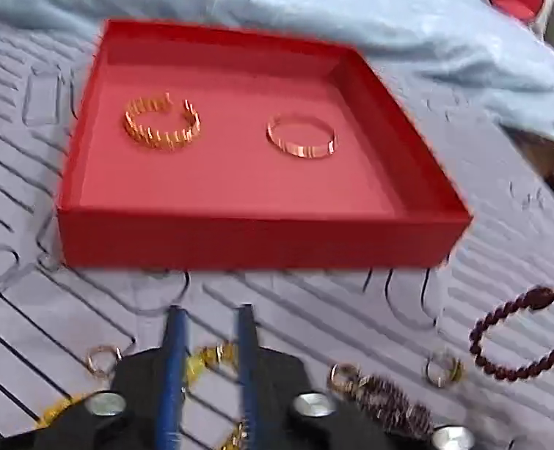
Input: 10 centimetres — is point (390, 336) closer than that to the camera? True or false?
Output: False
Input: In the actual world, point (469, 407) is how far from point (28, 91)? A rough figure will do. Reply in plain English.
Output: Measured in 3D, the distance from point (469, 407) to point (28, 91) is 40 centimetres.
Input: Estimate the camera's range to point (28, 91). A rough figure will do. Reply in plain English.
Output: Measured from the camera, point (28, 91) is 33 centimetres away.
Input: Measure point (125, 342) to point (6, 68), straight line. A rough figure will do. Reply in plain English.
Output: Going straight from point (125, 342) to point (6, 68) covers 30 centimetres.
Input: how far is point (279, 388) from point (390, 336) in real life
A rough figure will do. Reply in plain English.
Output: The segment joining point (390, 336) and point (279, 388) has a length of 18 centimetres.
